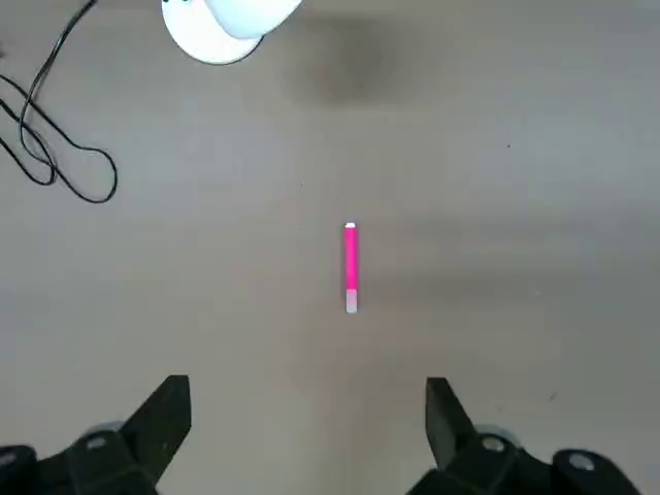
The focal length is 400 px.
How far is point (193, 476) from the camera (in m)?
0.64
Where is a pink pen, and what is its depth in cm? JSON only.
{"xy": [352, 266], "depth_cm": 58.4}
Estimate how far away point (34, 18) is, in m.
0.53
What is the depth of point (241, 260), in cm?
58.8
